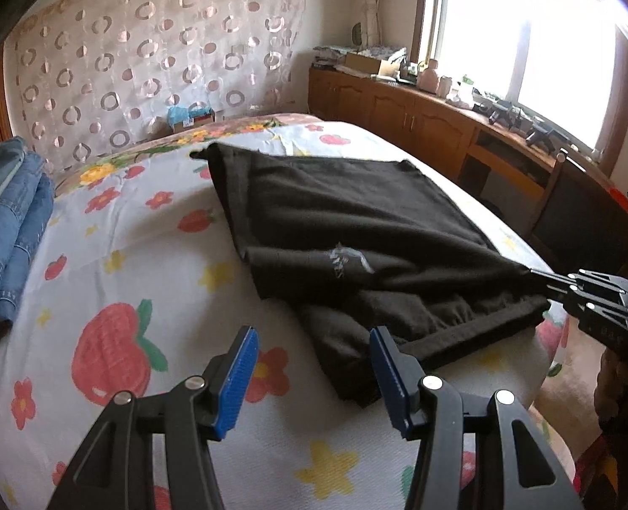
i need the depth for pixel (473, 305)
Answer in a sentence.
In this image, the depth of pixel (473, 305) is roughly 15.1 cm.
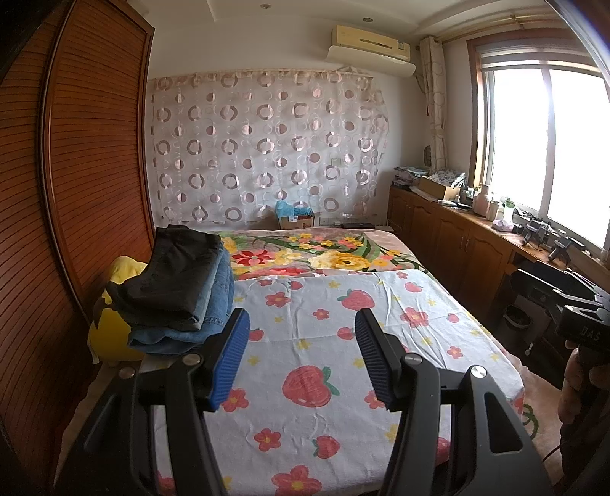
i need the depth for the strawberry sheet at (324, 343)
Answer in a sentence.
In this image, the depth of the strawberry sheet at (324, 343) is roughly 39.1 cm.
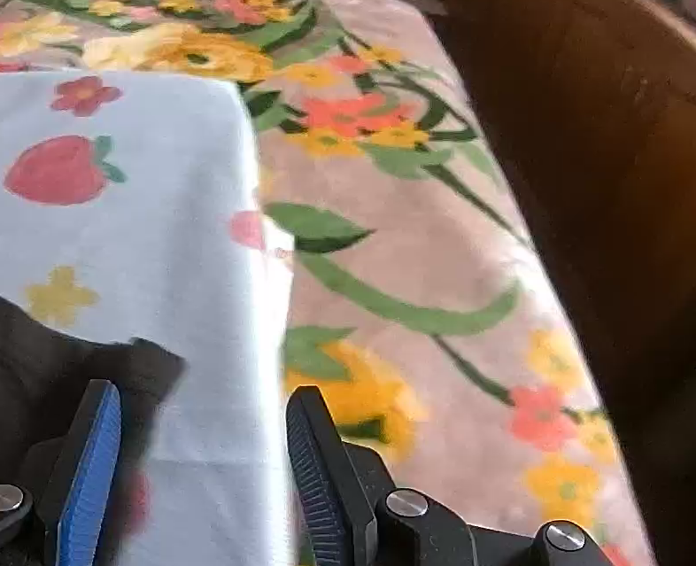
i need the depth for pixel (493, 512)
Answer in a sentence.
In this image, the depth of pixel (493, 512) is roughly 42.7 cm.
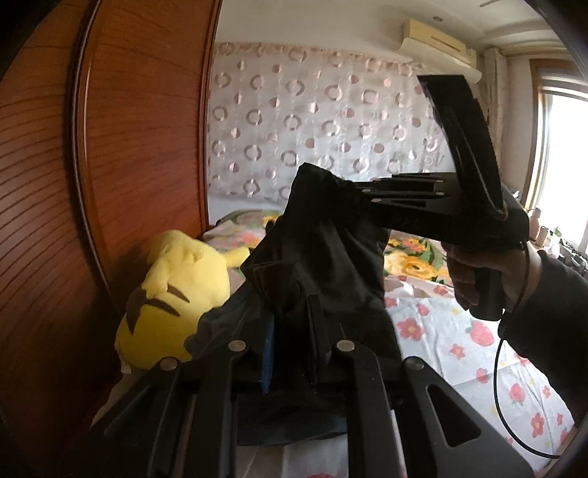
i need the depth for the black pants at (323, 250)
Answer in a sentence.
In this image, the depth of the black pants at (323, 250) is roughly 17.0 cm.
